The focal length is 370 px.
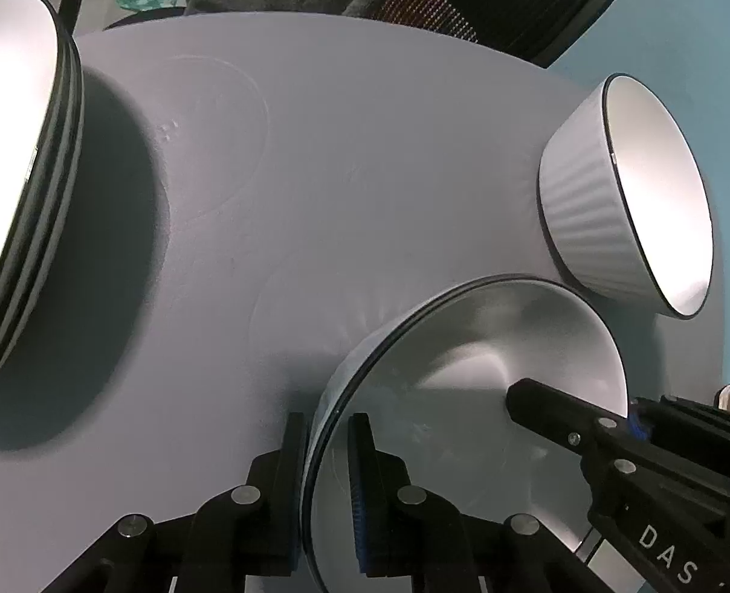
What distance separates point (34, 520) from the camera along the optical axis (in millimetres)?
101

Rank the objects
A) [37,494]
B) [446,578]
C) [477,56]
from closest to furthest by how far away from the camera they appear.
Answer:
[446,578], [37,494], [477,56]

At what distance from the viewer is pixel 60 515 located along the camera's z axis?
4.20 inches

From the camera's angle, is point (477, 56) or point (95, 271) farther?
point (477, 56)

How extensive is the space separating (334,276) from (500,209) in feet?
0.310

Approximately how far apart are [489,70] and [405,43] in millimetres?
54

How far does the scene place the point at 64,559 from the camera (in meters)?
0.103

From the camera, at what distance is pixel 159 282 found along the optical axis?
0.130 meters

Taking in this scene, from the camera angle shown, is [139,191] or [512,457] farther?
[512,457]

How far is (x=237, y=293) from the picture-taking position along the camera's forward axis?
140 mm

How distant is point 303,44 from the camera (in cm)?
15.2

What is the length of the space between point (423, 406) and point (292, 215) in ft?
0.311

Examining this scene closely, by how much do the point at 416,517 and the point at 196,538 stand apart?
0.150 ft

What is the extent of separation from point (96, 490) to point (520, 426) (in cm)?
19.7

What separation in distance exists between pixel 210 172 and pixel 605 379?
182 mm

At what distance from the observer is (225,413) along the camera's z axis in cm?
13.6

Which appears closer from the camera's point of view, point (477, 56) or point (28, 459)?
point (28, 459)

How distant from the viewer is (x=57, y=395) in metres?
0.113

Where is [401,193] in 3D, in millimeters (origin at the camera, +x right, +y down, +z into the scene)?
(17, -46, 163)

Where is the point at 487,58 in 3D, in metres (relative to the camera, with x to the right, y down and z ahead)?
(0.079, -0.147, 0.186)

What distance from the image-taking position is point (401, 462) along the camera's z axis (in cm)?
9.2

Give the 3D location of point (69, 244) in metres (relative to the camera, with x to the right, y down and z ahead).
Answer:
(-0.122, -0.025, 0.118)

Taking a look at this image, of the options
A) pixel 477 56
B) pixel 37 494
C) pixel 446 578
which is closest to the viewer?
pixel 446 578
